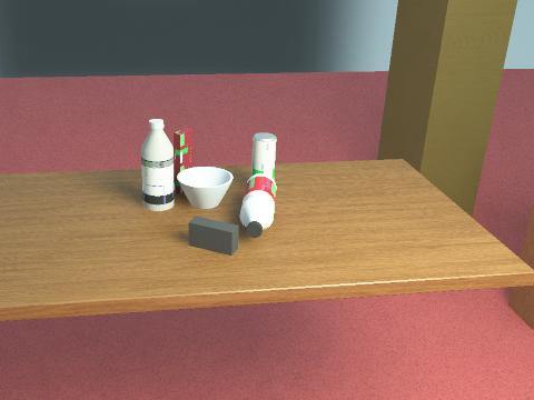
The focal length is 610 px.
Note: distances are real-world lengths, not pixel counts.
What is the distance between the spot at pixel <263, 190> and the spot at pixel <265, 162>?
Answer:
About 12.9cm
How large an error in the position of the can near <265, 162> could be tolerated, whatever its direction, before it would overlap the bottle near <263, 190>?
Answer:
About 3.7cm
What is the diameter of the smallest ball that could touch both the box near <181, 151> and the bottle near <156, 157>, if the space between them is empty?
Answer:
About 3.8cm
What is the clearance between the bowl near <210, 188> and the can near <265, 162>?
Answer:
About 6.4cm
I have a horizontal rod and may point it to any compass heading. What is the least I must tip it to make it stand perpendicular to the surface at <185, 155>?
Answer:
About 0 deg
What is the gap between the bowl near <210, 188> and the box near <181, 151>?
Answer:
About 1.1cm
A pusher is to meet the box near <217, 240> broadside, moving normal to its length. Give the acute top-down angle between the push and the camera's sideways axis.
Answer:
About 71 deg
